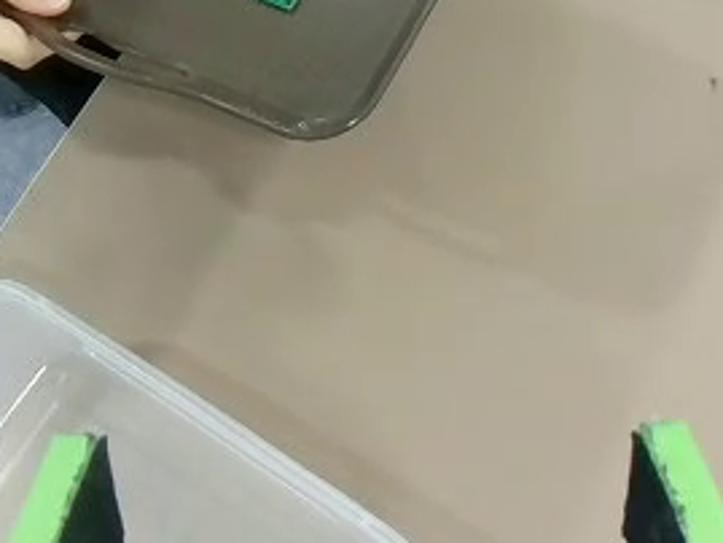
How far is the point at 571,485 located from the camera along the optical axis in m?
0.583

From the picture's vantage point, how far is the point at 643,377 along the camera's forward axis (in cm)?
59.9

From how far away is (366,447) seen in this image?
60.3cm

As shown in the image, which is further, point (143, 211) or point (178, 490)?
point (143, 211)

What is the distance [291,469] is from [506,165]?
0.873ft

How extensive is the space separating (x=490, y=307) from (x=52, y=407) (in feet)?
0.979

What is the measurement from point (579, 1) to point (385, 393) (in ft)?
1.047

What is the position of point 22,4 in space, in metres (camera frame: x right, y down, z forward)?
(-0.182, -0.140, 0.485)

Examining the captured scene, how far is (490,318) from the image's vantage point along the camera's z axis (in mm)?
620

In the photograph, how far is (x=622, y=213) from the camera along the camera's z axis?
0.633m

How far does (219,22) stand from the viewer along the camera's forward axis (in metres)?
0.511

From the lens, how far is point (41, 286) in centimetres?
65.8

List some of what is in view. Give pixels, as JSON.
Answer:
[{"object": "box", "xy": [294, 528]}]

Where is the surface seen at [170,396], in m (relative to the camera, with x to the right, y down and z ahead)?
(-0.104, 0.070, 0.524)

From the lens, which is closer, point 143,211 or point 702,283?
point 702,283

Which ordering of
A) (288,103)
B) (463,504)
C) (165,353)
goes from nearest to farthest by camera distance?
(288,103), (463,504), (165,353)

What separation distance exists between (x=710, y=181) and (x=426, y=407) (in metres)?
0.247

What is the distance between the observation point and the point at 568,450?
59.1 centimetres
